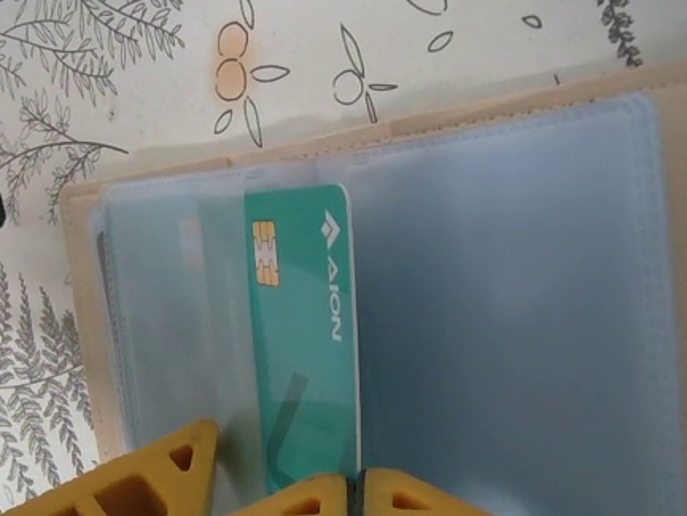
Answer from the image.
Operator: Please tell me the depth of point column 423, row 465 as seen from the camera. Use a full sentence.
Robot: From the lens, point column 423, row 465 is about 0.112 metres away.
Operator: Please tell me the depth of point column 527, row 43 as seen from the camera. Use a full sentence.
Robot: From the lens, point column 527, row 43 is about 0.099 metres away.
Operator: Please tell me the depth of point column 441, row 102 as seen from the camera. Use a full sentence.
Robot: From the lens, point column 441, row 102 is about 0.108 metres away.
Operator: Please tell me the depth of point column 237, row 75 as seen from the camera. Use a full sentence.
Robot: From the lens, point column 237, row 75 is about 0.136 metres away.
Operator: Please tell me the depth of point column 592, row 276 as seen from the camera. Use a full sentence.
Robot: From the lens, point column 592, row 276 is about 0.092 metres away.
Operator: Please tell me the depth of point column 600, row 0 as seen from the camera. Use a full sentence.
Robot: From the lens, point column 600, row 0 is about 0.092 metres away.
